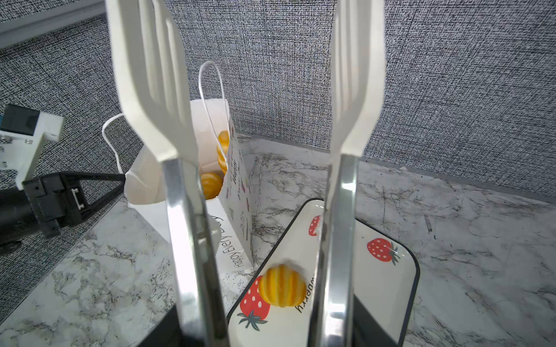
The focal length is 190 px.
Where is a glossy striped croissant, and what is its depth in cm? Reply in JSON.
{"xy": [282, 288], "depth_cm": 36.3}
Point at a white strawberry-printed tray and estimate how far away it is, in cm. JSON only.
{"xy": [261, 324], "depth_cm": 37.0}
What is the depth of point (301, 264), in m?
0.43
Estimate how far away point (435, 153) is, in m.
0.54
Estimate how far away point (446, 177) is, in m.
0.54
